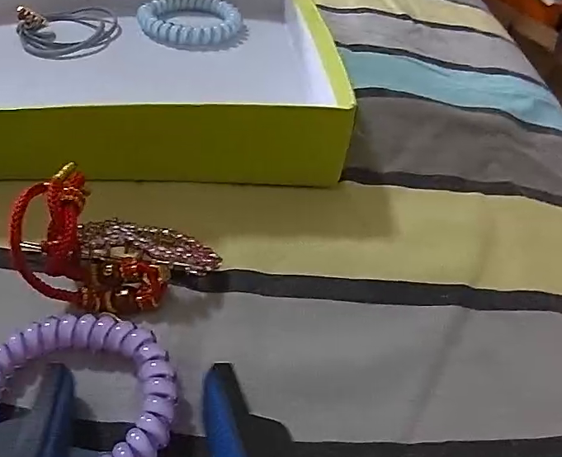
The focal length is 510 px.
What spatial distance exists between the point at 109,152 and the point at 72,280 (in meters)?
0.046

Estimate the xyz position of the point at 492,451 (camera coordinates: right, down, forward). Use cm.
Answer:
(6.3, 5.9, 12.4)

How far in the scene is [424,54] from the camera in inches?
10.42

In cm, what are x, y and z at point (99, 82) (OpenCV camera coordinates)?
(-7.6, -6.4, 20.4)

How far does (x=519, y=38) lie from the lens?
124.6cm

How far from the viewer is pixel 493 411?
0.436 feet

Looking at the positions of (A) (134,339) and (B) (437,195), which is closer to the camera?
(A) (134,339)

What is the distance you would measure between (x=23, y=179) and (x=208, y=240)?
70mm

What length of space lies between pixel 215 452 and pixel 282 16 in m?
0.235

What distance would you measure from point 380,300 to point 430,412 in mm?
38

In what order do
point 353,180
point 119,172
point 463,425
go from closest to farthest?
point 463,425 → point 119,172 → point 353,180

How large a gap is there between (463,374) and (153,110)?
0.395 ft

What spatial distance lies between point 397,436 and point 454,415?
19mm

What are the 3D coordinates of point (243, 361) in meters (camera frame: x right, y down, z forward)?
(-0.009, 0.035, 0.132)

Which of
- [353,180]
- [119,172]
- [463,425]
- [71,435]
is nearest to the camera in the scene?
[71,435]

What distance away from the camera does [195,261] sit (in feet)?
0.472

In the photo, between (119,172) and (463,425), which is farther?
(119,172)

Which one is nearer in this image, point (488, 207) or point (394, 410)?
point (394, 410)

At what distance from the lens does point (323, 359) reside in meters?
0.136

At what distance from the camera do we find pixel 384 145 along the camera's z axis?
0.202 m

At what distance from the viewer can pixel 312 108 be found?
0.505 ft

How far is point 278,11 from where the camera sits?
10.51 inches

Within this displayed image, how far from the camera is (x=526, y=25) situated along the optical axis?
1.208 metres
